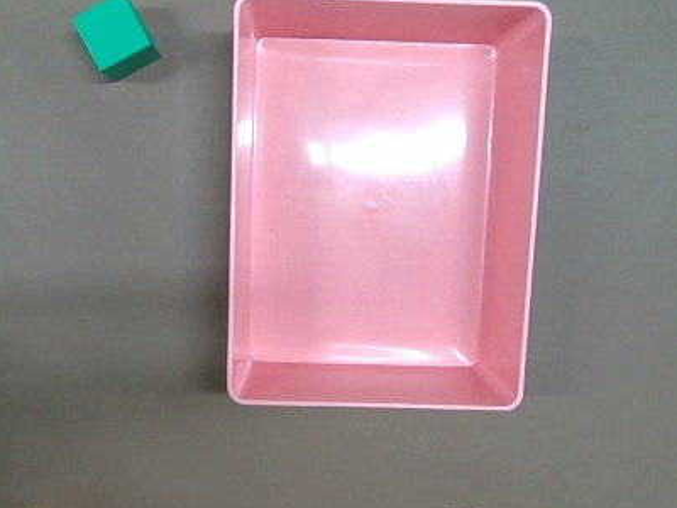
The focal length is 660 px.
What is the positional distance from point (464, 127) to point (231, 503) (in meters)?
0.426

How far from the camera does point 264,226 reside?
2.009ft

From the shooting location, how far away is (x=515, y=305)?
566 millimetres

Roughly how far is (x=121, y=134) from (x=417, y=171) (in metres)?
0.274

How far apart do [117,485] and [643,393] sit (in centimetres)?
52.5

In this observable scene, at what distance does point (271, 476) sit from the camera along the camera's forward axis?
63.5cm

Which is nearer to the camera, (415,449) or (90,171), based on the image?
(90,171)

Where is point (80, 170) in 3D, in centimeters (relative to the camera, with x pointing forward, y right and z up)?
(59.4, -23.8, 7.7)

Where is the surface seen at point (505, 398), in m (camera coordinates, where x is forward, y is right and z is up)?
(0.555, 0.140, -0.122)

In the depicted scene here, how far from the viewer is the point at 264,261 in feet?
2.019

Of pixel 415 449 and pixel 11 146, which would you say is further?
pixel 415 449

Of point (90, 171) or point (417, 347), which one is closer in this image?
point (90, 171)

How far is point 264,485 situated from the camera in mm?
635

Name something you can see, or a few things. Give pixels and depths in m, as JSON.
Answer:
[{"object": "green foam cube", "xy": [117, 38], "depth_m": 0.536}, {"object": "pink rectangular plastic bin", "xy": [523, 215], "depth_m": 0.557}]

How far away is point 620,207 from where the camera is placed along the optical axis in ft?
2.069

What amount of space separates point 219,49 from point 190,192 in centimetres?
13.0

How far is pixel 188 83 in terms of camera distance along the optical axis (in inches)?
23.37

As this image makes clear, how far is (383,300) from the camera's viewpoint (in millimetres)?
626
